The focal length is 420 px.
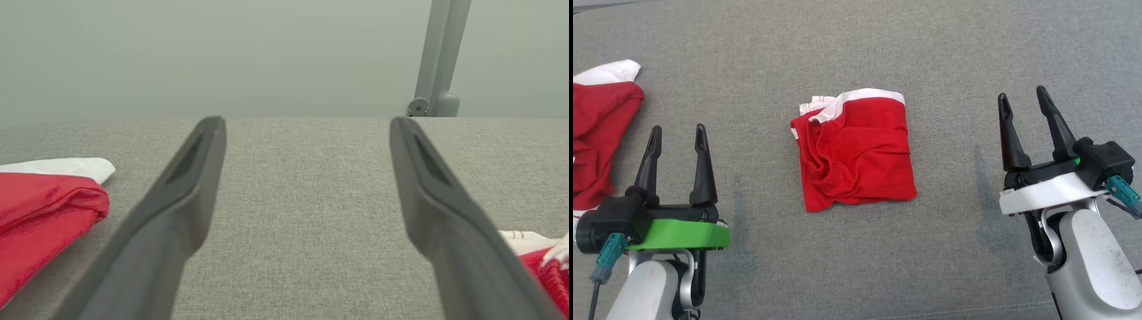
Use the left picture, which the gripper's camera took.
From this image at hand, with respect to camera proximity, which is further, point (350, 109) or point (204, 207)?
point (350, 109)

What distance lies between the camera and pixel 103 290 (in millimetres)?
65

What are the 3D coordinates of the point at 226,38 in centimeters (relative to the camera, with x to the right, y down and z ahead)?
(-9.2, -19.2, 63.8)

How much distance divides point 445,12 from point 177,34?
1.392ft

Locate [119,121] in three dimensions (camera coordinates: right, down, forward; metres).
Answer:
(-0.159, -0.038, 0.399)

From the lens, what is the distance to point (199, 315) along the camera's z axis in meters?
0.228

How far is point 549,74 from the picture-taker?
2.290 feet

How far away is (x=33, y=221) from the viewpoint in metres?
0.230

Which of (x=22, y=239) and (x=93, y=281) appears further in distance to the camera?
(x=22, y=239)

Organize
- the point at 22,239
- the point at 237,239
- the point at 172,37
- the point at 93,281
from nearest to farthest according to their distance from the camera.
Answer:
1. the point at 93,281
2. the point at 22,239
3. the point at 237,239
4. the point at 172,37

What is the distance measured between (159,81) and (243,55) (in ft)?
0.487

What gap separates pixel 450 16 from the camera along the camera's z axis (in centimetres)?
63.3

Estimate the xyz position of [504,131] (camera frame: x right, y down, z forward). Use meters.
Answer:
(0.215, -0.028, 0.396)

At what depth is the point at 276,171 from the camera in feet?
1.074

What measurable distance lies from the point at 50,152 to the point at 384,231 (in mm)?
279

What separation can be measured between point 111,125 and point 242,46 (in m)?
0.311

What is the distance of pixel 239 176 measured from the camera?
32.2cm

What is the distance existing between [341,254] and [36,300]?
0.564 ft

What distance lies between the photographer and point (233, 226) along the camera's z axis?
277 mm

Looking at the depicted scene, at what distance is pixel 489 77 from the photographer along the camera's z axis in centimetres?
70.2

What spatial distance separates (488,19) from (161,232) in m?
0.709

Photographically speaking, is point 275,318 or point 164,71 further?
point 164,71

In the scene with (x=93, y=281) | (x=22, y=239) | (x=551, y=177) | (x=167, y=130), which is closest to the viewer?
(x=93, y=281)
